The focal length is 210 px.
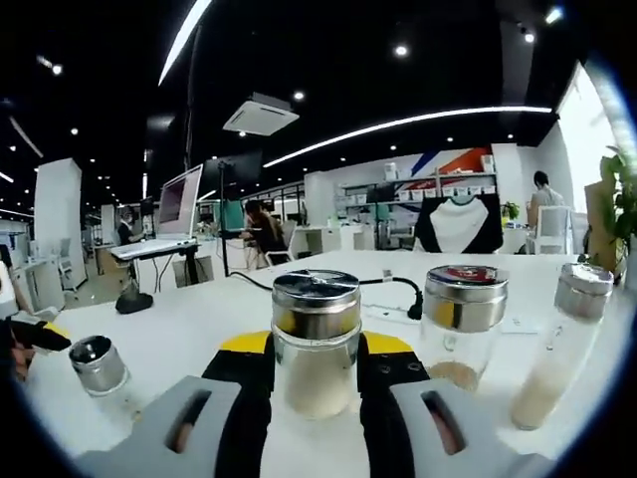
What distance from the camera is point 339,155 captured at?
5.36 metres

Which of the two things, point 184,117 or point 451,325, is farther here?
point 184,117

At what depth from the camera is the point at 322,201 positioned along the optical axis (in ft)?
18.30

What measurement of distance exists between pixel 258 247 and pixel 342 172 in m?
4.00

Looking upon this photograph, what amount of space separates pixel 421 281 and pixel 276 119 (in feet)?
10.33

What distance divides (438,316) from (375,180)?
17.969 feet

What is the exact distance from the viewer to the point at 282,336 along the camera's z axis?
0.09 m

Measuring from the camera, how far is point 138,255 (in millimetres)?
403

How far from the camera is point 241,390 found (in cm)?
5.4

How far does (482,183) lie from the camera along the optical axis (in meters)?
3.33

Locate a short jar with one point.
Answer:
(100, 370)

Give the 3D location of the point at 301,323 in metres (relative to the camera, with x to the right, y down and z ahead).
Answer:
(-0.007, 0.036, 0.084)

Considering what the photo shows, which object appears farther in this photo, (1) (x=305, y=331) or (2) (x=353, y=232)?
(2) (x=353, y=232)

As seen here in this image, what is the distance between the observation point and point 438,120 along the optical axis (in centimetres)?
332.7

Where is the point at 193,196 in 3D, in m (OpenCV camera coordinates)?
(-0.379, -0.131, 0.559)

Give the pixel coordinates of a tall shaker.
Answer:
[559,344]

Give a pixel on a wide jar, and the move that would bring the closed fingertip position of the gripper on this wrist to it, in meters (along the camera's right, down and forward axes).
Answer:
(464,324), offset (0.063, -0.012, -0.047)

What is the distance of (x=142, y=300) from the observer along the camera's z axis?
1.054ft

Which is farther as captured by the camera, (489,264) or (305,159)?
(305,159)

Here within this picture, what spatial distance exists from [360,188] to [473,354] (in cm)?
551.8

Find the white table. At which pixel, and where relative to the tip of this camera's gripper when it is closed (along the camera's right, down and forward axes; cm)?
(199, 329), offset (-19.9, 8.8, 14.8)
